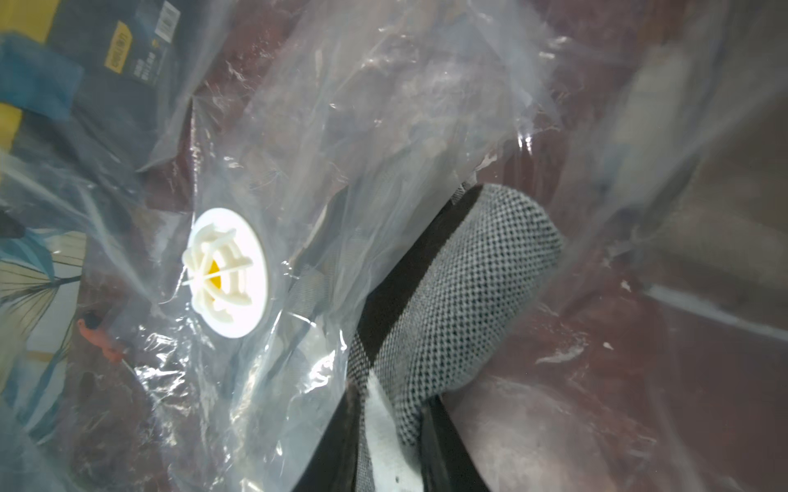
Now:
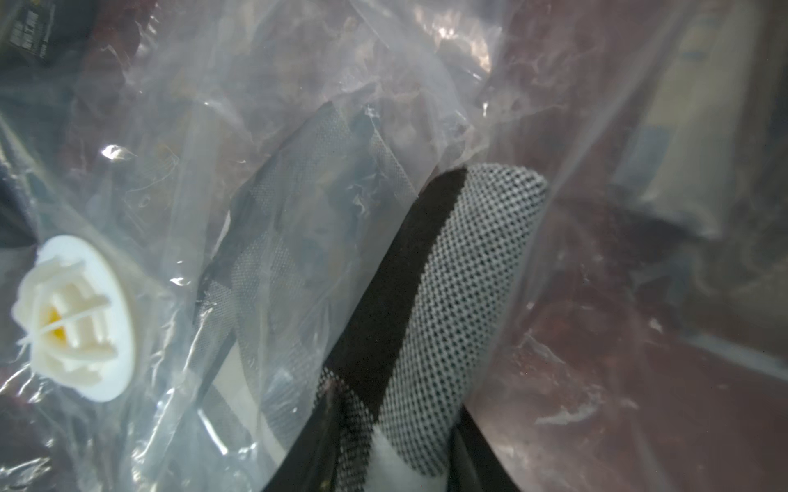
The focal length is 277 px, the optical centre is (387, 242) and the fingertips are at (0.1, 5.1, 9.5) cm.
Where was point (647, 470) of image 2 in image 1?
[619, 394]
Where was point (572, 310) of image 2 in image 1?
[566, 277]
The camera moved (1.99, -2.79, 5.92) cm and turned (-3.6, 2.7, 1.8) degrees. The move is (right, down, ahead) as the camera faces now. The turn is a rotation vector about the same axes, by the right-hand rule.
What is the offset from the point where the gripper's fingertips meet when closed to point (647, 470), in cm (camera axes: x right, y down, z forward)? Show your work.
Match in image 1: (619, 394)
Lens distortion: small
Corrected for the turn = (619, 394) rotated by (3.6, -2.7, -1.8) degrees = (595, 360)
Disparity in y = 360 - 470 = -110 px
Pixels from centre = 360 - 242 = 118 px
Depth = (focal length * move down - pixels from centre * move ahead) / disparity = (277 * (-2.79) - 118 * 5.92) / (-110) = (-772.83 - 698.56) / (-110) = -1471.39 / (-110) = 13.4 cm
Right of the camera ≈ 12.6 cm
Down from the camera ≈ 10.3 cm
From the fingertips = (right, down, depth) - fingertips = (12.6, 10.3, 13.4) - (0.1, 5.1, 9.5) = (12.5, 5.2, 3.9) cm
Would the fingertips close on that exact spot? no
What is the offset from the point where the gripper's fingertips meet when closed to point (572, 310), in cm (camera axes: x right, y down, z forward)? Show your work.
Match in image 1: (566, 277)
Lens distortion: small
Corrected for the turn = (566, 277) rotated by (3.6, -2.7, -1.8) degrees = (548, 253)
Disparity in y = 253 - 310 = -57 px
Pixels from centre = 253 - 242 = 11 px
Depth = (focal length * move down - pixels from centre * move ahead) / disparity = (277 * (-2.79) - 11 * 5.92) / (-57) = (-772.83 - 65.12) / (-57) = -837.95 / (-57) = 14.7 cm
Right of the camera ≈ 9.9 cm
Down from the camera ≈ 3.4 cm
From the fingertips = (right, down, depth) - fingertips = (9.9, 3.4, 14.7) - (0.1, 5.1, 9.5) = (9.8, -1.7, 5.2) cm
Would the fingertips close on that exact spot? no
